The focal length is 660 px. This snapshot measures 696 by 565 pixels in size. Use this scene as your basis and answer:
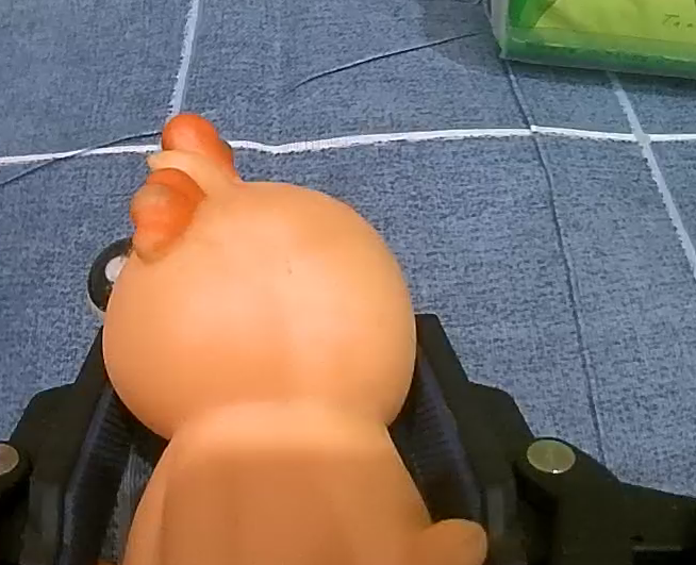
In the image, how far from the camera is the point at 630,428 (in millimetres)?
120

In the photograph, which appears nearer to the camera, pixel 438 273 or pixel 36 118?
pixel 438 273

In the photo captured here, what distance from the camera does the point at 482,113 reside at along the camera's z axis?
16.0cm

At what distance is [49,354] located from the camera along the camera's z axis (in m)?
0.128

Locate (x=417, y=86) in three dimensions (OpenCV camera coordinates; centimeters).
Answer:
(1.9, -5.0, 16.5)

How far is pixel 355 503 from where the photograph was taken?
0.079m

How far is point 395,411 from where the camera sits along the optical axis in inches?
3.75

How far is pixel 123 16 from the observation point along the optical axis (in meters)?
0.183

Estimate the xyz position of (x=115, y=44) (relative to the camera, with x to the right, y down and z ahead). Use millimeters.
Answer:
(-69, -70, 176)

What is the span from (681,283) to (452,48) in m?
0.089

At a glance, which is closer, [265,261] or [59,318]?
[265,261]

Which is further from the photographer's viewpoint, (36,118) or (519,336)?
(36,118)

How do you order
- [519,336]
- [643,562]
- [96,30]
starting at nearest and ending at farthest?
[643,562]
[519,336]
[96,30]

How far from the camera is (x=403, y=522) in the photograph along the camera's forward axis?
0.261 feet

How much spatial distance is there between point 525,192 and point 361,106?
0.153ft

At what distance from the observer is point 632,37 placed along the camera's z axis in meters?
0.149

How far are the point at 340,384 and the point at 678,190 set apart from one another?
10.8cm

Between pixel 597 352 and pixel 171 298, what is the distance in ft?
0.284

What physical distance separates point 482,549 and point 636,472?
5.6 centimetres

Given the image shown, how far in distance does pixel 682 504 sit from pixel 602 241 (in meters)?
0.074

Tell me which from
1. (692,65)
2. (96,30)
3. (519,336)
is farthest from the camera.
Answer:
(96,30)

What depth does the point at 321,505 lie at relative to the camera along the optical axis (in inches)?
3.05

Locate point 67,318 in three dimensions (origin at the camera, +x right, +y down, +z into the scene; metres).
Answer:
(-0.060, 0.009, 0.133)
